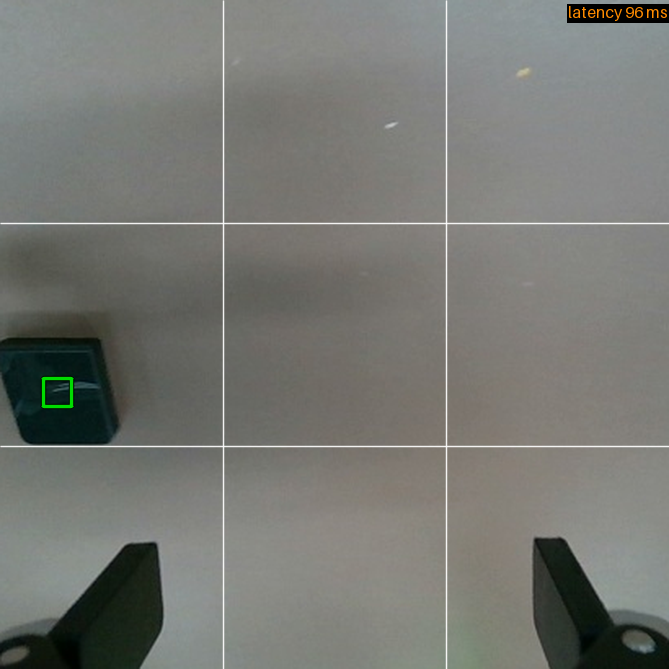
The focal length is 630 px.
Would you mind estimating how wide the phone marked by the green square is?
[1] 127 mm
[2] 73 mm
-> [2] 73 mm
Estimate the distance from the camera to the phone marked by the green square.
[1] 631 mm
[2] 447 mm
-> [2] 447 mm
